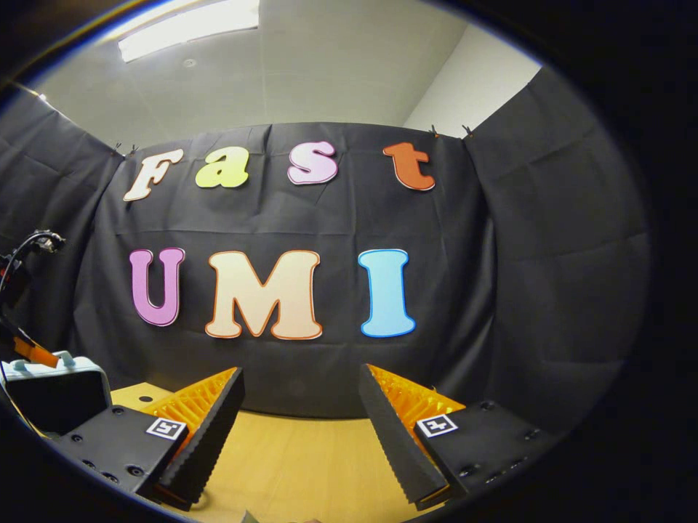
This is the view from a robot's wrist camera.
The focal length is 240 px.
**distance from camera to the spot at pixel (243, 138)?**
85.3 cm

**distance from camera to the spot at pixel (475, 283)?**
79.5 cm

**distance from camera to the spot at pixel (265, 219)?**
73.6 cm

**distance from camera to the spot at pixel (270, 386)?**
59.0 cm

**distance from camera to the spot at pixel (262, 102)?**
175.9 cm

